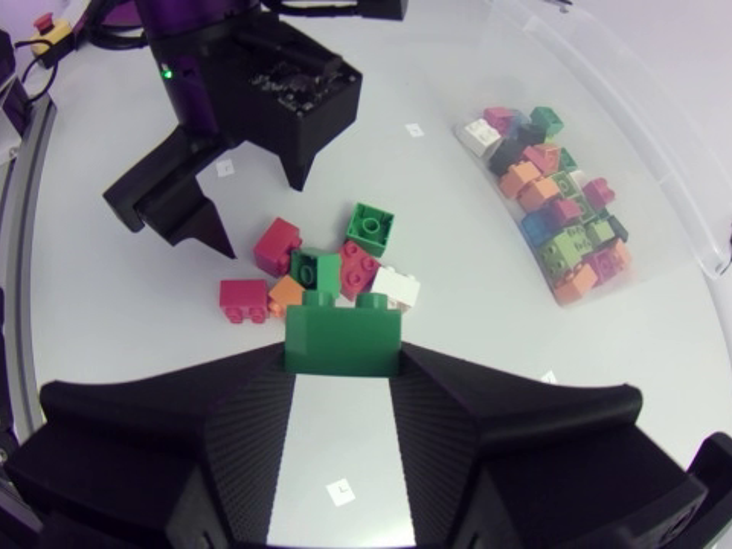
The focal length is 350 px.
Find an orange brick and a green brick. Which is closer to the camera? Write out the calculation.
Orange brick: pixel (287, 292), depth ≈ 22.5 cm
Green brick: pixel (340, 337), depth ≈ 9.2 cm
Comparison: 9.2 < 22.5
Closer to the camera: green brick
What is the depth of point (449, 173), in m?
0.33
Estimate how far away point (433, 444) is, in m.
0.06
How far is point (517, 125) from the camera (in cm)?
26.0
